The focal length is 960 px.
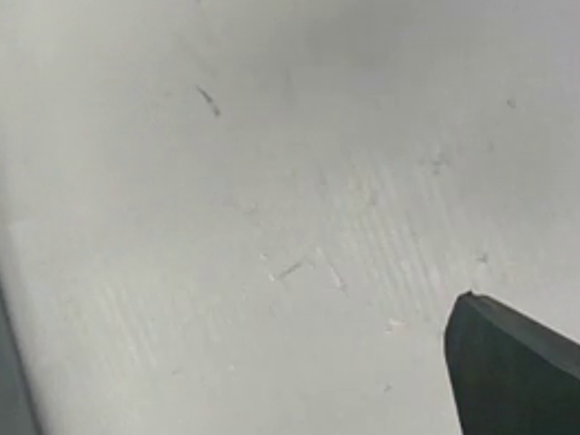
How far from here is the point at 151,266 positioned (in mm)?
368

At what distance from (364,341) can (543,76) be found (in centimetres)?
11.1

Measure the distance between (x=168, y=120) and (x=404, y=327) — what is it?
0.12m

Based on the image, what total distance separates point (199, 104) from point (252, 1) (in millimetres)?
43

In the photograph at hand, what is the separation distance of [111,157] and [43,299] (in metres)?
0.07

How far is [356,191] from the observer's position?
1.126 feet

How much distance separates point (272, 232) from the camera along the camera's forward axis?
1.160 ft

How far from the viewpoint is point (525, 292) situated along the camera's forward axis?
1.096 ft

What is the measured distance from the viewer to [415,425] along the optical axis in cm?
35.2

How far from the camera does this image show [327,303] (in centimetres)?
35.3

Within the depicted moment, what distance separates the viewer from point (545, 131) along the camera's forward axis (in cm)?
32.4

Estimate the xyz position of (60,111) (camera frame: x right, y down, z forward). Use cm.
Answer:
(-9.1, -4.2, 36.7)

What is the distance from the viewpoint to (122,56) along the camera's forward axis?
1.170ft

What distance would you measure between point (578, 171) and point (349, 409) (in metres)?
0.12

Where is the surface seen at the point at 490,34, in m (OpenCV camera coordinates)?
(0.065, -0.061, 0.323)

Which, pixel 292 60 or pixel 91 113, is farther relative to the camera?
pixel 91 113

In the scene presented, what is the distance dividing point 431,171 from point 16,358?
18.3cm

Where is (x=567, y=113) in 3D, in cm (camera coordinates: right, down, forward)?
(8.9, -3.4, 32.2)

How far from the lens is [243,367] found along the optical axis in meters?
0.36
